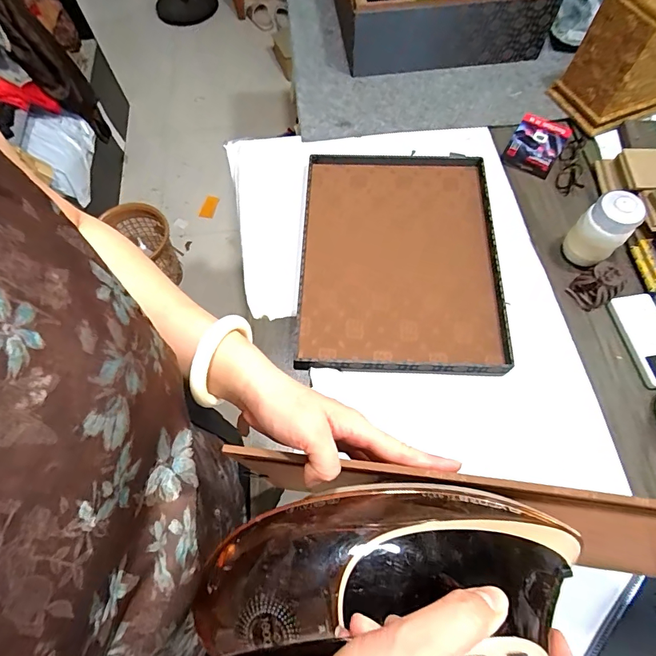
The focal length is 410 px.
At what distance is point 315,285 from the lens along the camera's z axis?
0.727m

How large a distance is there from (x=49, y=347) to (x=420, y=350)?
0.575 meters

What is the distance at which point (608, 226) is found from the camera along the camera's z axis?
26.34 inches

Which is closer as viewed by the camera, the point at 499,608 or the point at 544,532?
the point at 499,608

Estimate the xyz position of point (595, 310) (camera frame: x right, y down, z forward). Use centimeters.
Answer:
(47.0, -3.1, 71.8)

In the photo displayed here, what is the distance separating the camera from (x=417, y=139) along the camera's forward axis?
872 millimetres

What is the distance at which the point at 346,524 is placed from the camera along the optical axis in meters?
0.267

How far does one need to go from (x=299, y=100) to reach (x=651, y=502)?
950 millimetres

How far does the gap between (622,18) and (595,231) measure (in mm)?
446

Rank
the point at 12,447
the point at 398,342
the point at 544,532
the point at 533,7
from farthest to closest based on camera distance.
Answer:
the point at 533,7, the point at 398,342, the point at 544,532, the point at 12,447

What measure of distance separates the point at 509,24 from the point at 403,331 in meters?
0.765

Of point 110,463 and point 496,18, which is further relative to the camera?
point 496,18

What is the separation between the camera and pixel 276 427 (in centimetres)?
28.7

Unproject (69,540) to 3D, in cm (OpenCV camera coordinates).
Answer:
(-10.8, 8.9, 17.1)

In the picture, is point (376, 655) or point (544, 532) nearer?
point (376, 655)

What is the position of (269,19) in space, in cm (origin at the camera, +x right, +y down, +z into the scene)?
(-33.0, -173.5, 230.3)

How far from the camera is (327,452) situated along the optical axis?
280mm

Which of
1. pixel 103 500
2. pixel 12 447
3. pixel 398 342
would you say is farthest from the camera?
pixel 398 342

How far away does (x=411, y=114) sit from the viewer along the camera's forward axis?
0.909m

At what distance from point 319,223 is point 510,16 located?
64.2cm

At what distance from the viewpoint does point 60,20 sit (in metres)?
1.453

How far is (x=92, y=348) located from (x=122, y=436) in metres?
0.045

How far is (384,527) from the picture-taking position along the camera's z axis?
263 mm
